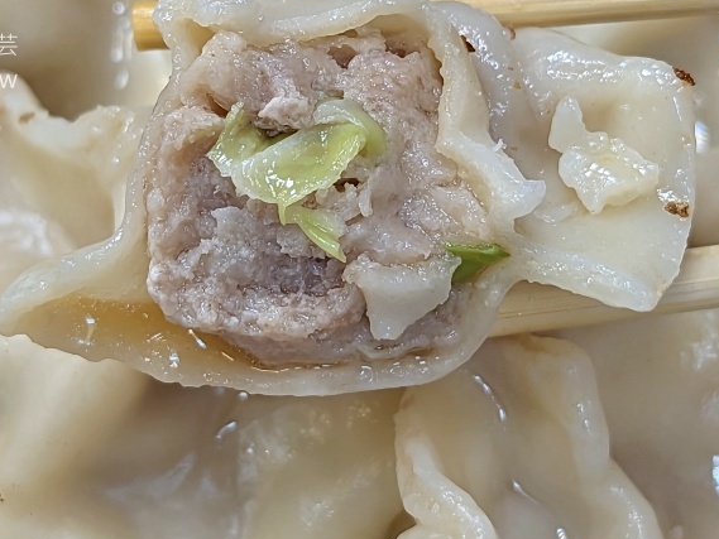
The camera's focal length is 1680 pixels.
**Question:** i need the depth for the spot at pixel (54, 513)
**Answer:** Approximately 0.138 metres.

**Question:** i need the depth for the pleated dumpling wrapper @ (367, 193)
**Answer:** Approximately 0.116 metres.

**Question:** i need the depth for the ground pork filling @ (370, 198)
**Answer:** Approximately 0.117 metres.

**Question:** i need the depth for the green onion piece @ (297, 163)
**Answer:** Approximately 0.116 metres.

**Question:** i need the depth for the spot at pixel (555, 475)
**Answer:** Approximately 0.139 metres.

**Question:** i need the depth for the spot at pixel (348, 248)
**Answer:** Approximately 0.117 metres.

